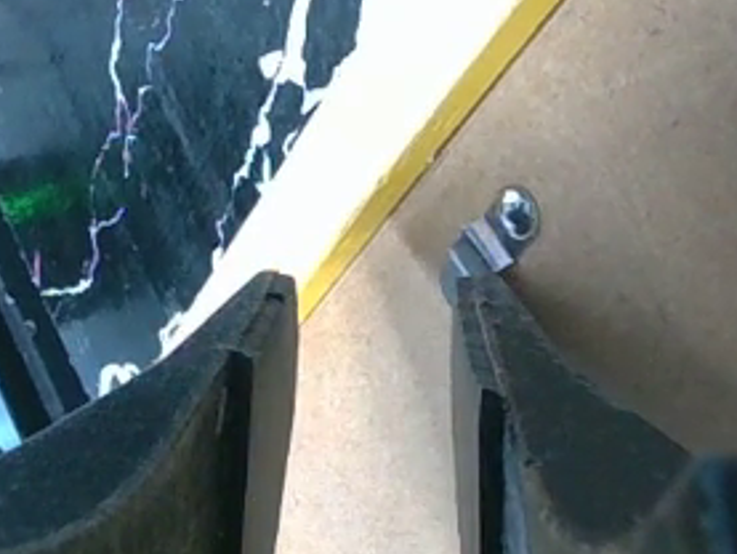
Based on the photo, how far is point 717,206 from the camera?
0.121 meters

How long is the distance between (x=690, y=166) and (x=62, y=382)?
0.231 meters

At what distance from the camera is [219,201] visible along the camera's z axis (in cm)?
22.4

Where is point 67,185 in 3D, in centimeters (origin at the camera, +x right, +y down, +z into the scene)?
(-7.2, -2.3, 28.2)

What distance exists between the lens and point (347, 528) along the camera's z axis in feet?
0.655

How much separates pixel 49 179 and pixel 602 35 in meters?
0.194

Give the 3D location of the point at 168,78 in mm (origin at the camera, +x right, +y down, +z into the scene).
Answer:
(-39, -40, 229)

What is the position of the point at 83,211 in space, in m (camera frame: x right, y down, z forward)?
(-0.067, -0.016, 0.278)

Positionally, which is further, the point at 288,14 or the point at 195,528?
the point at 288,14

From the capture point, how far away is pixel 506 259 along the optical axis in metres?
0.149

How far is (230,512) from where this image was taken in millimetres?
102

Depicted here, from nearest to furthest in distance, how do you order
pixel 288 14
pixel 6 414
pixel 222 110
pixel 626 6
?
pixel 626 6, pixel 288 14, pixel 222 110, pixel 6 414

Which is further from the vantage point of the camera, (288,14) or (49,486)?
(288,14)

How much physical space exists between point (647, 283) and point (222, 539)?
5.9 cm

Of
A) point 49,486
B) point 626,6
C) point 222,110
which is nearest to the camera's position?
point 49,486

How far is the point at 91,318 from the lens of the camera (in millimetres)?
290

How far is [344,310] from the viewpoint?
18.3 cm

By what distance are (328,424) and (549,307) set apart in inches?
2.44

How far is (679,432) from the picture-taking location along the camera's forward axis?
0.134m

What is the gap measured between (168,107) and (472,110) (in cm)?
10.2

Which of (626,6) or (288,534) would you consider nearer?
(626,6)

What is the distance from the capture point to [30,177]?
30.0 centimetres
